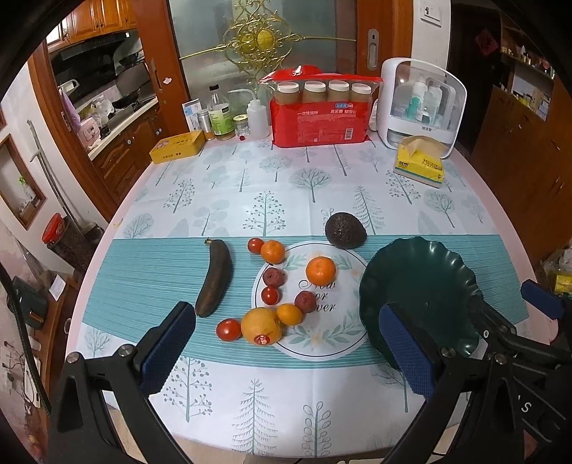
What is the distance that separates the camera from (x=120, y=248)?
1.345ft

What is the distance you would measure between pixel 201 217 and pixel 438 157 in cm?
59.6

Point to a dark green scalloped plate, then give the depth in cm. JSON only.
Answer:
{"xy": [422, 281], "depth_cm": 30.9}

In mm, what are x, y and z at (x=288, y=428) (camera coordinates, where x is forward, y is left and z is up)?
(209, -5, -243)

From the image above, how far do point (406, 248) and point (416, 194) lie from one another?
195mm

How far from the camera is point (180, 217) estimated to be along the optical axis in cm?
45.0

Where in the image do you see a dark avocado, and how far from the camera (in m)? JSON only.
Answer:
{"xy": [345, 230], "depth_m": 0.342}

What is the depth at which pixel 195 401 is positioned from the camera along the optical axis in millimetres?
232

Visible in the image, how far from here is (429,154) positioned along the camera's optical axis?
0.43 metres

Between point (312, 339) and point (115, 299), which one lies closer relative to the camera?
point (312, 339)

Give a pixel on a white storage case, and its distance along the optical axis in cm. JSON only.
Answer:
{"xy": [422, 104], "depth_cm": 46.5}

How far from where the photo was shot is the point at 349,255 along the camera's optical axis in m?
0.36

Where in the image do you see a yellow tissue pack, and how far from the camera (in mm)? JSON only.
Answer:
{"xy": [420, 162], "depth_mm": 437}

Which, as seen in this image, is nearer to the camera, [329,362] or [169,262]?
[329,362]

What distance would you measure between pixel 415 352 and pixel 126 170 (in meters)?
1.76

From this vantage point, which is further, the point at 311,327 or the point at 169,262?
the point at 169,262

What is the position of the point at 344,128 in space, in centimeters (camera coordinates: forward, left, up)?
(53.6, -16.4, 31.5)

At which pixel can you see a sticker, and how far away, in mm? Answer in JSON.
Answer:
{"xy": [262, 339], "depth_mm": 255}

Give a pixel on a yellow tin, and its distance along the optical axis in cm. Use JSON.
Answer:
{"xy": [177, 146], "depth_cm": 58.8}

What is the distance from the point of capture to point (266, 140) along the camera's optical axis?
62.5cm

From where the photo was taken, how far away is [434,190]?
1.480ft

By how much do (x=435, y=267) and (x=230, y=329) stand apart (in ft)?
1.15

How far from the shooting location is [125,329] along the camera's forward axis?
0.972ft
